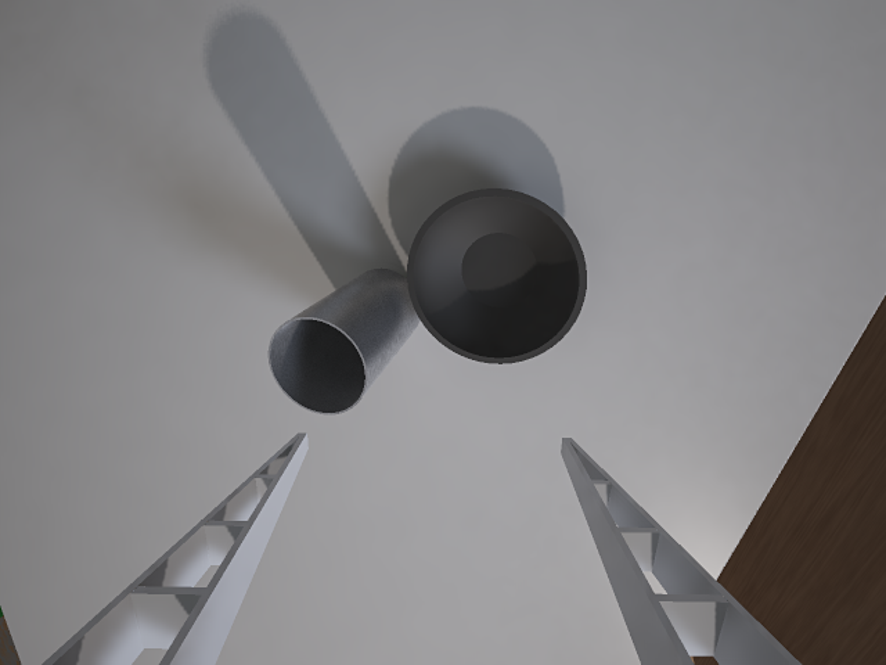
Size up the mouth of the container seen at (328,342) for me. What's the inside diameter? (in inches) 2.0
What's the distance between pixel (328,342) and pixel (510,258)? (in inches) 4.6
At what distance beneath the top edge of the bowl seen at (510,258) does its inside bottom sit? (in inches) 0.9
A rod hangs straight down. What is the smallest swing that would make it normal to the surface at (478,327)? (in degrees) 39
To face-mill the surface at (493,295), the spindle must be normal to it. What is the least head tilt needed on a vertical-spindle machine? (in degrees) 0
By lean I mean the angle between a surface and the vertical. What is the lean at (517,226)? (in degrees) 57
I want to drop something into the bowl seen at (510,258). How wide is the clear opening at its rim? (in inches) 3.5
